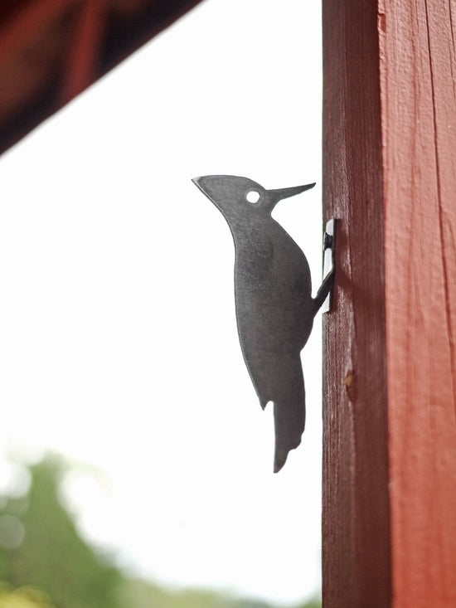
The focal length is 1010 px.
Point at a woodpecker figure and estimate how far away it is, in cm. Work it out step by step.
Position in the image: (270, 299)
Edges: (245, 177), (295, 446)
Span in pixels = sqrt((295 - 245)**2 + (446 - 177)**2) = 274 px
Physical span ~ 18.3 cm
Depth = focal length * physical span / span in pixels = 1010 * 18.3 / 274 = 67.5 cm
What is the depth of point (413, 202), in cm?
62.8
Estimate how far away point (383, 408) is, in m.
0.579
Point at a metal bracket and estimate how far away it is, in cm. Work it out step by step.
Position in the image: (329, 259)
Edges: (327, 312), (332, 217)
Span in pixels = sqrt((332 - 327)**2 + (312 - 217)**2) = 95 px
Physical span ~ 6.5 cm
Depth = focal length * physical span / span in pixels = 1010 * 6.5 / 95 = 69.1 cm
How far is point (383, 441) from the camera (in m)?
0.574
